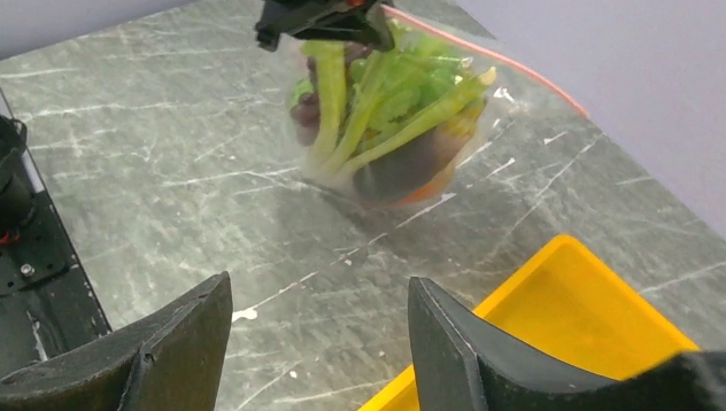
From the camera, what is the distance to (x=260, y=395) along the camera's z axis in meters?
0.48

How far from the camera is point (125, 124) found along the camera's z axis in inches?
25.23

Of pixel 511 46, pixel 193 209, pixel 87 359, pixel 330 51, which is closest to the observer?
pixel 87 359

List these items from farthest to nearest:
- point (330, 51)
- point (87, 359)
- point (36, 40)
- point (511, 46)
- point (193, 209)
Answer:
point (511, 46) → point (36, 40) → point (193, 209) → point (330, 51) → point (87, 359)

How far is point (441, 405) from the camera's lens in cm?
10.0

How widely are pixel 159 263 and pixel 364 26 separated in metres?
0.36

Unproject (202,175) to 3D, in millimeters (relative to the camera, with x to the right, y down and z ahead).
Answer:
(-201, -38, 615)

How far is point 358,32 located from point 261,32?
0.217 ft

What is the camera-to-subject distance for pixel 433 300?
11.6 centimetres

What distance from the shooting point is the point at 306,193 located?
62.2 centimetres

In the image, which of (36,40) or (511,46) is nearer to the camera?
(36,40)

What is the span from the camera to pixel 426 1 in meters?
0.88

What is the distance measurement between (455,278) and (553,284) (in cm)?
11.5

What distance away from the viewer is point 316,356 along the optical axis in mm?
511

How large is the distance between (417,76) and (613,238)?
412 mm

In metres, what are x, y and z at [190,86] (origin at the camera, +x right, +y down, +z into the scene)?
(-0.243, -0.167, 0.694)

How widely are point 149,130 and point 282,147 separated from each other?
174mm

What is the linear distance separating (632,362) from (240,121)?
21.94 inches

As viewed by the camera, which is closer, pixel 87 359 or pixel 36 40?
pixel 87 359

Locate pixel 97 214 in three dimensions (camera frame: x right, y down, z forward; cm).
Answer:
(-31.0, 1.0, 56.5)

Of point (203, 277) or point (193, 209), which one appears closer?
point (203, 277)

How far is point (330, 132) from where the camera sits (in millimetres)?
437

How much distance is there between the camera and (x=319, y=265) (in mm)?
569
